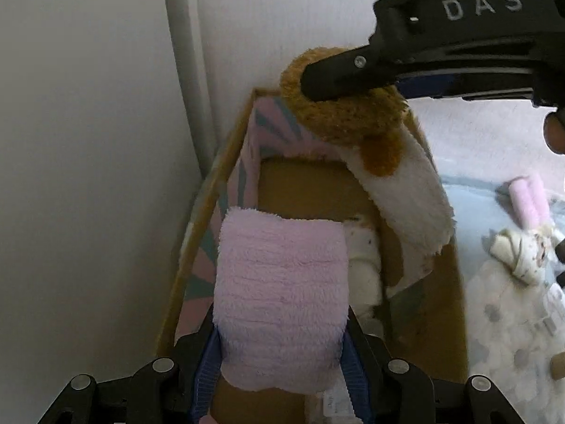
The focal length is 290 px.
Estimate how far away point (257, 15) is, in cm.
19.9
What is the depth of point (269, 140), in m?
0.31
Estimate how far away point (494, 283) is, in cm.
26.0
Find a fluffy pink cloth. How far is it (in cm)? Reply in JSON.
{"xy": [282, 274], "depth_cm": 10.6}
